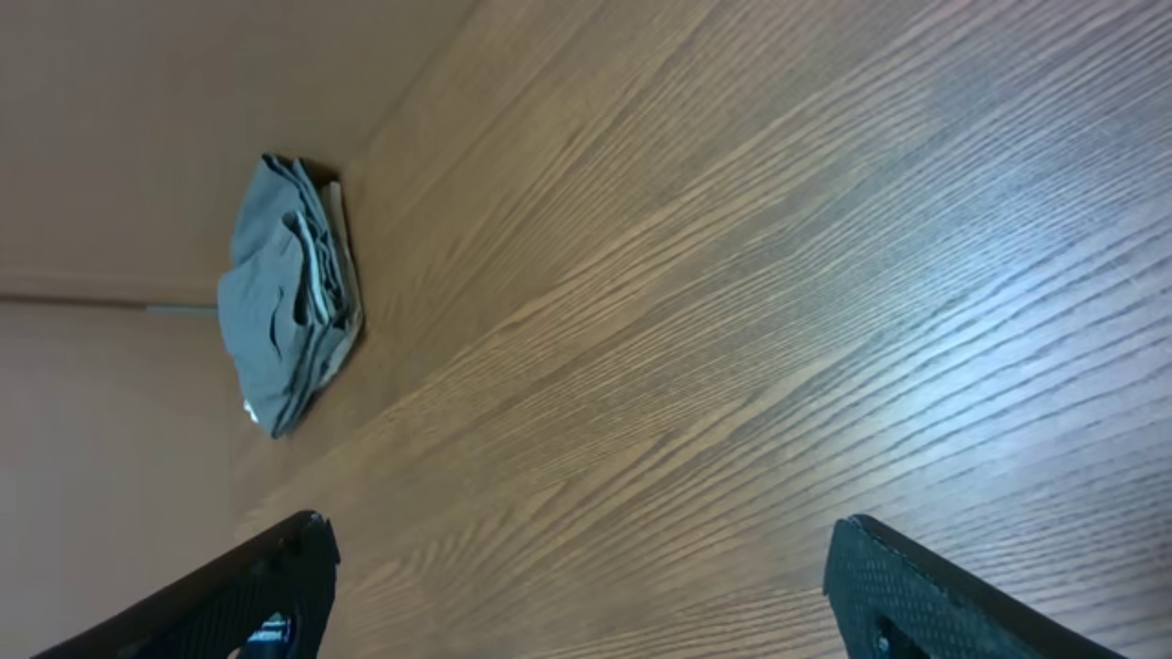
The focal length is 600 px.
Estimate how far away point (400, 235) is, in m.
0.715
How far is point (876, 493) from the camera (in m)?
0.337
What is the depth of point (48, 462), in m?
0.833
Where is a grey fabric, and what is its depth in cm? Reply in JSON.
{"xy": [286, 295], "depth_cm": 72.7}
